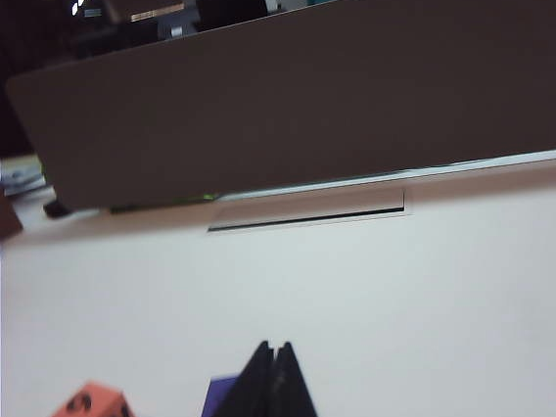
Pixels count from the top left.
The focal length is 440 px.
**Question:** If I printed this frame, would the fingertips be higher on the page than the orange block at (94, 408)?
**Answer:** yes

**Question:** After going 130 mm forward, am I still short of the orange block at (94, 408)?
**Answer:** yes

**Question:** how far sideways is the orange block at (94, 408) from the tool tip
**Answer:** 204 mm to the left

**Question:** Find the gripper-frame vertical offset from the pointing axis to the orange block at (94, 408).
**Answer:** 311 mm down

